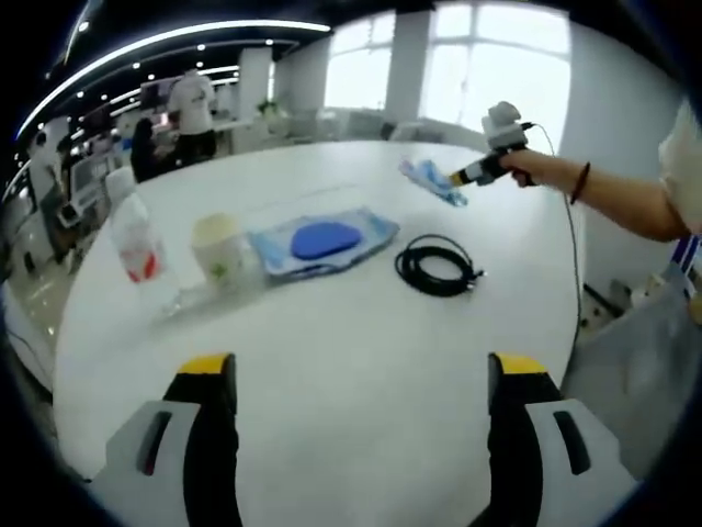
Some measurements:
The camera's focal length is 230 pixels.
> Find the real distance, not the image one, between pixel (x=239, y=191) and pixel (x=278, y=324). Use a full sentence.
A string stretched from pixel (x=239, y=191) to pixel (x=278, y=324) would measure 417 millimetres.
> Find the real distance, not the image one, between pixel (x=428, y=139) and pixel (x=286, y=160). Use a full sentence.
A string stretched from pixel (x=428, y=139) to pixel (x=286, y=160) would measure 2311 millimetres.
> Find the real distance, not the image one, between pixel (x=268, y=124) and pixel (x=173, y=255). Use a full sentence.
A string stretched from pixel (x=268, y=124) to pixel (x=173, y=255) would measure 3049 millimetres.
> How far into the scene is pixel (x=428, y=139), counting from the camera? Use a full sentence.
In camera coordinates, pixel (x=428, y=139) has a depth of 2477 millimetres.
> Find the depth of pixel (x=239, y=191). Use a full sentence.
Pixel (x=239, y=191) appears at a camera distance of 500 millimetres.
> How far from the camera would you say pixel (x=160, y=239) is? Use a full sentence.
The z-distance from the camera to pixel (x=160, y=239) is 316 millimetres.
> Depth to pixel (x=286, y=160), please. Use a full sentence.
Looking through the camera, pixel (x=286, y=160) is about 745 millimetres away.
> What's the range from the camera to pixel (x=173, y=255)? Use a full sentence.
Along the camera's viewing axis, pixel (x=173, y=255) is 289 millimetres out.
